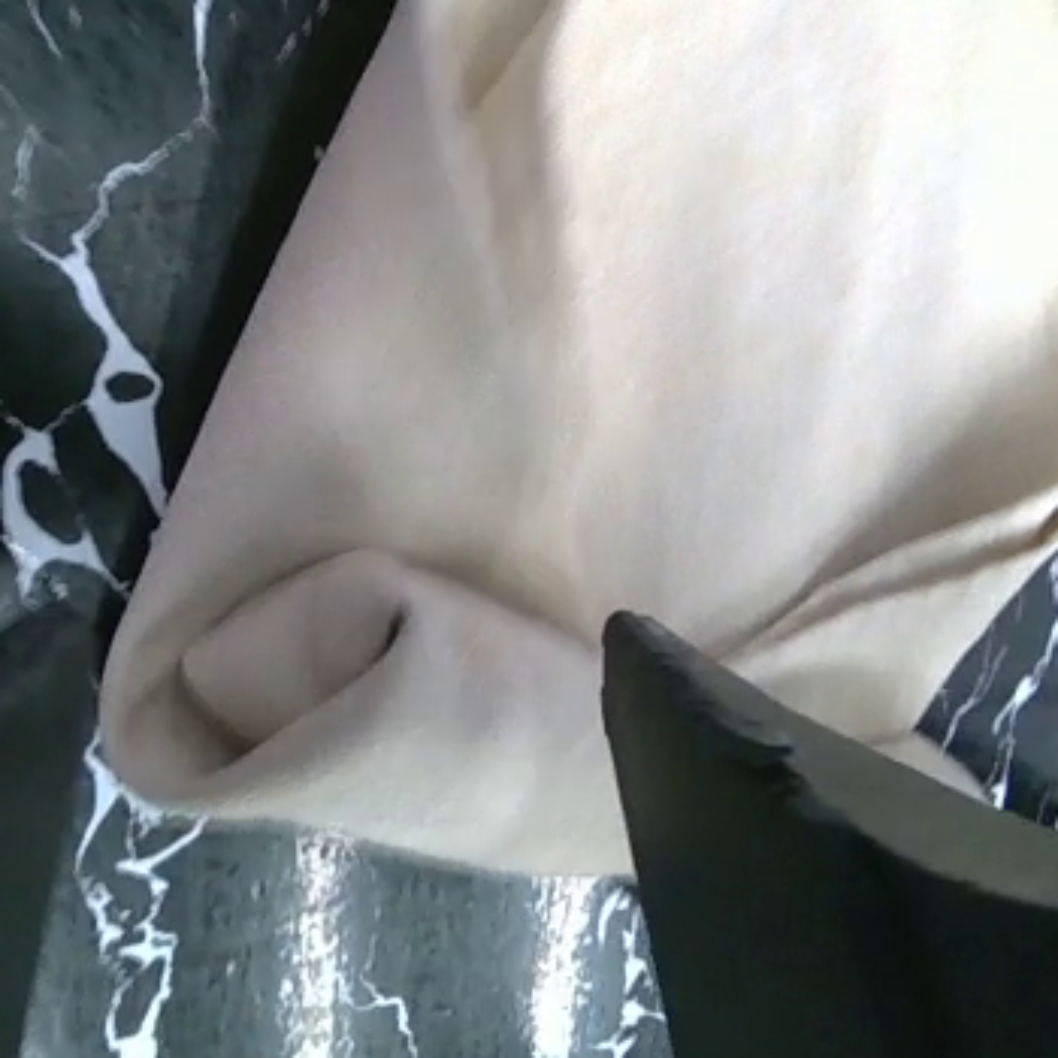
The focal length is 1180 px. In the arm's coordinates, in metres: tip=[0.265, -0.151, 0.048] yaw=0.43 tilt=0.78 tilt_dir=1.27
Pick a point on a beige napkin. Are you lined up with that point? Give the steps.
Beige napkin: pixel (675, 306)
Going straight down, the gripper lands at: (227, 550)
Error right in the image: about 0.090 m
Error up in the image: about 0.029 m
Image right, in the arm's axes = (cos(yaw), sin(yaw)) = (cos(0.43), sin(0.43)) = (0.909, 0.417)
Image up, in the arm's axes = (-sin(yaw), cos(yaw)) = (-0.417, 0.909)
Move = error right * image right + error up * image up = 0.090 * (0.909, 0.417) + 0.029 * (-0.417, 0.909) = (0.070, 0.064) m
Goal = tip + move = (0.265, -0.151) + (0.070, 0.064) = (0.335, -0.087) m
Length of the move = sqrt(0.070^2 + 0.064^2) = 0.095 m
Lined up (within 0.02 m)? 0.095 >= 0.02, so no
